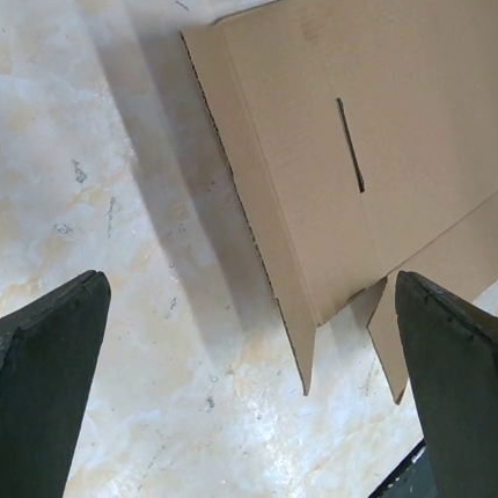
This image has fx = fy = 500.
- range to the cardboard at (403,87) from gripper tips: 22.8 centimeters
